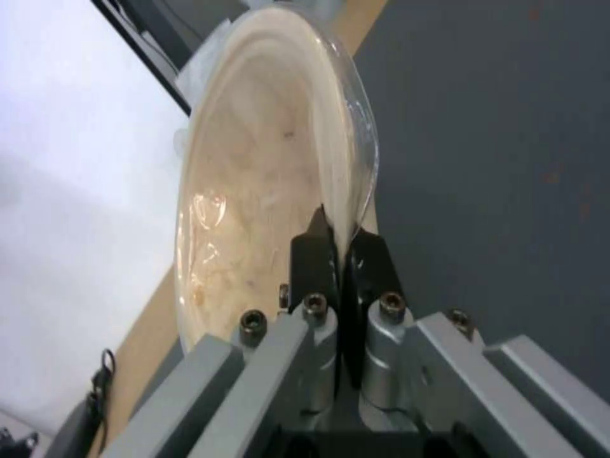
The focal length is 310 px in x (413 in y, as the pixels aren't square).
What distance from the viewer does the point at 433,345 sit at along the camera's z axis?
0.077m

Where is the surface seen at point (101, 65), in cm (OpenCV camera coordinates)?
(-36.0, -22.0, 54.4)

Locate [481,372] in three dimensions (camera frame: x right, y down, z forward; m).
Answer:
(0.040, 0.024, 0.070)

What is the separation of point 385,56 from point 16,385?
74.8cm

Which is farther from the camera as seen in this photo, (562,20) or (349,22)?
(349,22)

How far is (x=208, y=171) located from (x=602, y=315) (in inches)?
7.77

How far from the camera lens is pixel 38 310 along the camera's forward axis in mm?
555

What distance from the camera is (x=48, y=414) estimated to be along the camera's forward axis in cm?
58.4

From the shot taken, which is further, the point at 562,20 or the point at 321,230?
the point at 562,20

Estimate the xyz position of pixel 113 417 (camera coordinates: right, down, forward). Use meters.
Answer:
(-0.270, 0.198, 0.432)

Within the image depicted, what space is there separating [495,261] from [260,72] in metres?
0.140

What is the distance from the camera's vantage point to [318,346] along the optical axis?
90mm

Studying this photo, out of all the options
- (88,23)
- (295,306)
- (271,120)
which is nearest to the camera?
(295,306)

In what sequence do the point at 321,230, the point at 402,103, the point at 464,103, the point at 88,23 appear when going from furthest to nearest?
1. the point at 88,23
2. the point at 402,103
3. the point at 464,103
4. the point at 321,230

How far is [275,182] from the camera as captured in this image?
18.1cm

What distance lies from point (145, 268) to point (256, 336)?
0.611 m

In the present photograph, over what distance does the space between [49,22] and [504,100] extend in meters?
0.661

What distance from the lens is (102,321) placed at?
0.601 m

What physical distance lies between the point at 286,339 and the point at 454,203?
15.2 centimetres

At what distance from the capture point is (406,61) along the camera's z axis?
12.84 inches

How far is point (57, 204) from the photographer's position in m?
0.545

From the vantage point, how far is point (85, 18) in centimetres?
52.5

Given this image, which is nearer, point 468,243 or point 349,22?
point 468,243
